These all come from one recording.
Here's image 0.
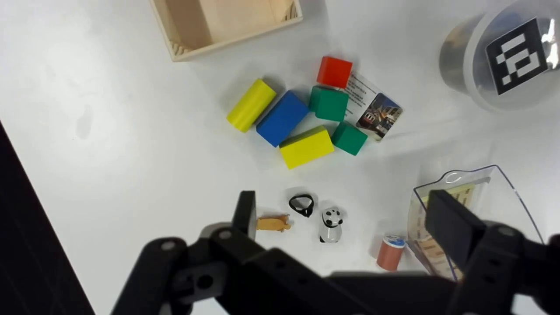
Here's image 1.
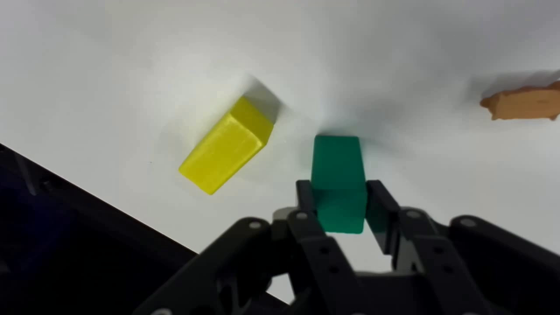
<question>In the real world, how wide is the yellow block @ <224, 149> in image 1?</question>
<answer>The yellow block @ <224, 149> in image 1 measures 2.9 centimetres across.</answer>
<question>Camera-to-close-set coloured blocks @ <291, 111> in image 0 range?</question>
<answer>From where the picture was taken, the close-set coloured blocks @ <291, 111> in image 0 is about 35.9 centimetres away.</answer>
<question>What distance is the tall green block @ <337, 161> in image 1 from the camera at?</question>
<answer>From the lens, the tall green block @ <337, 161> in image 1 is about 18.5 centimetres away.</answer>
